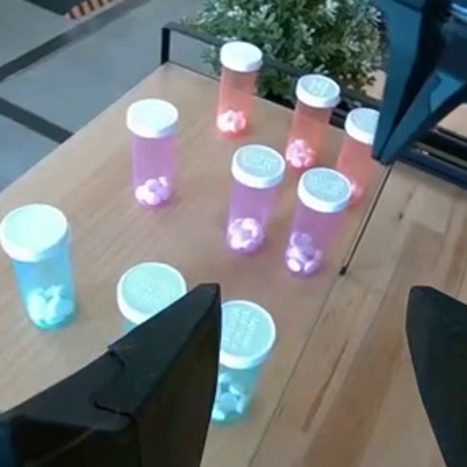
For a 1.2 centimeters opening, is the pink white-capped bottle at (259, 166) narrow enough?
no
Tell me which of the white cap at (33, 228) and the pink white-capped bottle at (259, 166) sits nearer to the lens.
the white cap
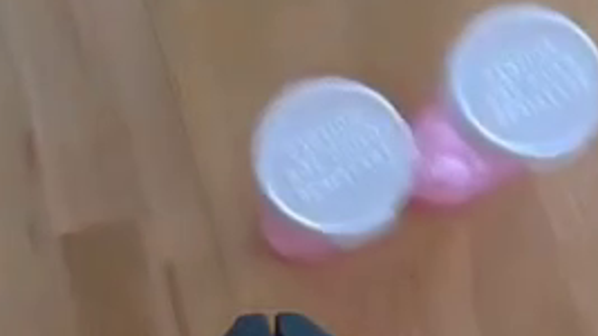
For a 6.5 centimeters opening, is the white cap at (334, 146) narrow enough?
yes
